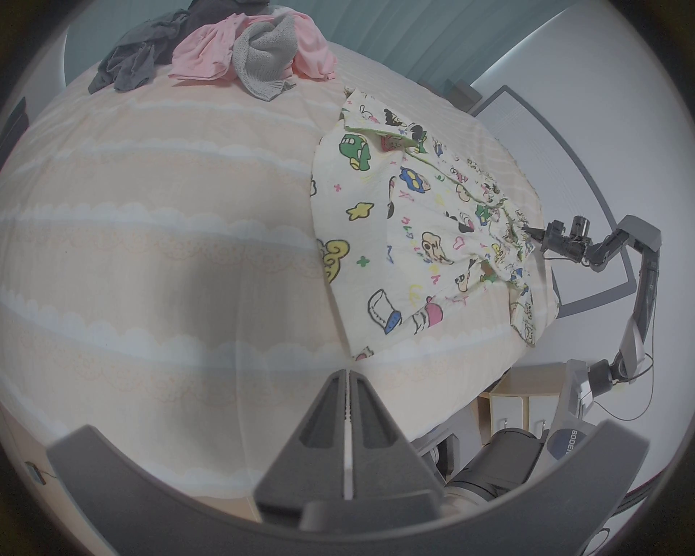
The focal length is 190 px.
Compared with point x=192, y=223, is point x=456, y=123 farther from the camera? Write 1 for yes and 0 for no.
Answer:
1
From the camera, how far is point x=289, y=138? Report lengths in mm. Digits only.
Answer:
157
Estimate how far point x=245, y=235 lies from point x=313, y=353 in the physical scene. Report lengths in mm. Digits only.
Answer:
86
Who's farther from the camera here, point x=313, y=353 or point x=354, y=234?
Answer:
point x=354, y=234
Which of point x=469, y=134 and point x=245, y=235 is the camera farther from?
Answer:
point x=469, y=134
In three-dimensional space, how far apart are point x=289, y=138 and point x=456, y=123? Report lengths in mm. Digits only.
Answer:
902
